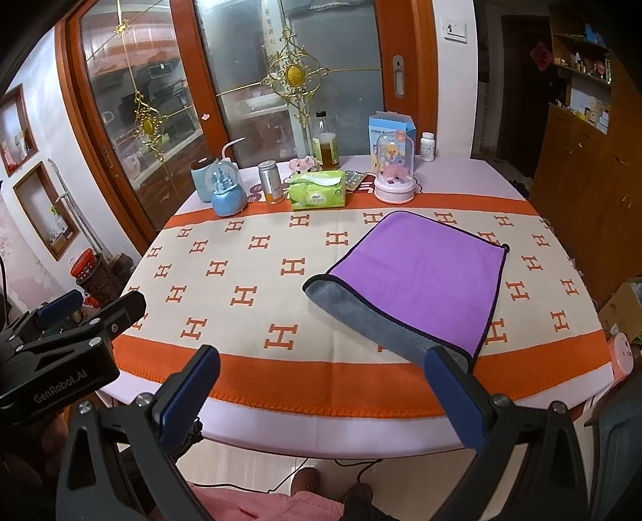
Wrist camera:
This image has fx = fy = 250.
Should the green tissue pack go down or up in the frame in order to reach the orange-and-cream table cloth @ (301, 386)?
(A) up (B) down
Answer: (B) down
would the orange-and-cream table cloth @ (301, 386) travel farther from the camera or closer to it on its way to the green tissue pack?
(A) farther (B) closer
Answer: (A) farther
